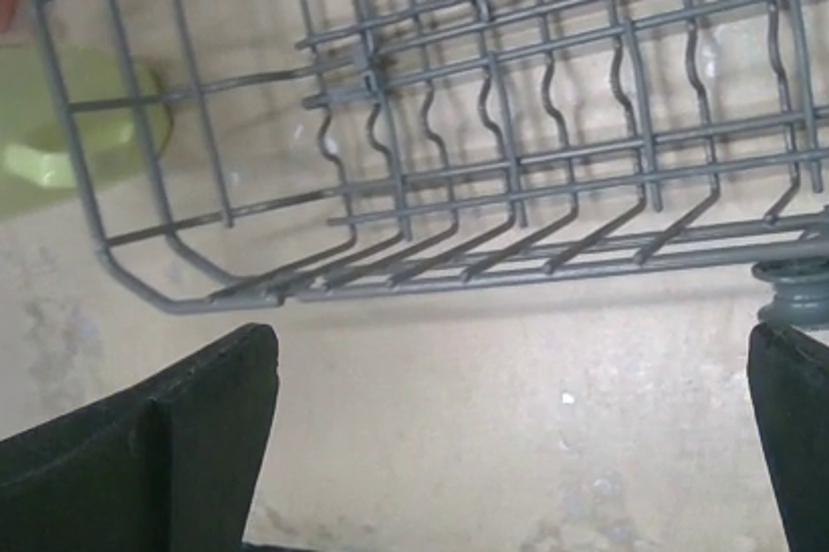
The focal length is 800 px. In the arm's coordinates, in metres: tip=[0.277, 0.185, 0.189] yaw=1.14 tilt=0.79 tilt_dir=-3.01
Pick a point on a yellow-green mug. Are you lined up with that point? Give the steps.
Yellow-green mug: pixel (9, 166)
Where the gripper would land if it went straight down: (661, 245)
Offset right in the picture: about -0.290 m
Offset up in the picture: about 0.008 m
Picture right, in the arm's axes = (cos(yaw), sin(yaw)) = (cos(1.14), sin(1.14)) = (0.418, 0.909)
Picture up, in the arm's axes = (-sin(yaw), cos(yaw)) = (-0.909, 0.418)
Move = offset right * picture right + offset up * picture up = -0.290 * (0.418, 0.909) + 0.008 * (-0.909, 0.418) = (-0.128, -0.260) m
New position = tip + move = (0.277, 0.185) + (-0.128, -0.260) = (0.149, -0.075) m
Distance to move = sqrt((-0.128)^2 + (-0.260)^2) = 0.290 m
Lined up (within 0.02 m)? 0.290 >= 0.02, so no
